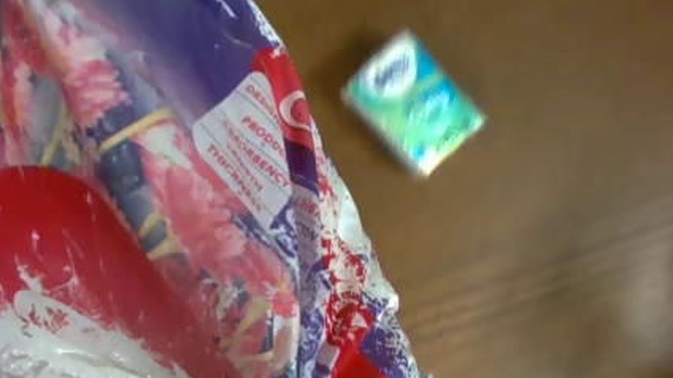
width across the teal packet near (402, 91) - 7.8 centimeters
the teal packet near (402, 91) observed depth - 31.9 centimeters
